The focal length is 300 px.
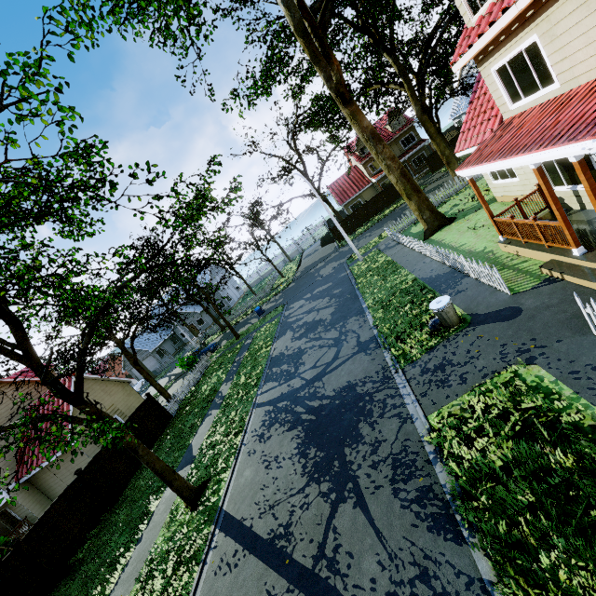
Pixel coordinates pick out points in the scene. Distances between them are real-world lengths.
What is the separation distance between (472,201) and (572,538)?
58.4 ft

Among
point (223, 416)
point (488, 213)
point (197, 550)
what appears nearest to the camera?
point (197, 550)

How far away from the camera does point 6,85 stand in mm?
5129

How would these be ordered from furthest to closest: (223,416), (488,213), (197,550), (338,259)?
(338,259) → (223,416) → (488,213) → (197,550)

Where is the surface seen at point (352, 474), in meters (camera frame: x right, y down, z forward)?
(1.35, 4.36, 7.37)

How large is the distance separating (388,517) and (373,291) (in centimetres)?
1191

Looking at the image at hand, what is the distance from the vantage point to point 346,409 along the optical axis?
31.6 ft

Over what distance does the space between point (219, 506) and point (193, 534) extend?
99cm

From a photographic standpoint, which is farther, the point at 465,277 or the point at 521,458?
the point at 465,277

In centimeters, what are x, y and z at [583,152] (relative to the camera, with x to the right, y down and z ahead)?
(538, -275, 561)

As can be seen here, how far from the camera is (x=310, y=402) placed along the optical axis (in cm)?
1133

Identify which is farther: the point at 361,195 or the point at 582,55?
the point at 361,195

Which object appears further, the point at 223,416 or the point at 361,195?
the point at 361,195

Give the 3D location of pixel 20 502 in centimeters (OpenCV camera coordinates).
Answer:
(-1721, 1270, 1852)

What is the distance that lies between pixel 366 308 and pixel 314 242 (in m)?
46.6

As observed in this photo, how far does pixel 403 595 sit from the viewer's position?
4.78 meters

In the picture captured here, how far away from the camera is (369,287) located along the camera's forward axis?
57.4 feet

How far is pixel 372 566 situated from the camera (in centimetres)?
540

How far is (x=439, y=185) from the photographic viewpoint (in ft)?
94.9

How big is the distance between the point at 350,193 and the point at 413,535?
140 ft

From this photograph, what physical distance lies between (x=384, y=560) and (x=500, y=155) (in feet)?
32.3

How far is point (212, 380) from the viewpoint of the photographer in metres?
22.3

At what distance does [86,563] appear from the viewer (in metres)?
11.7
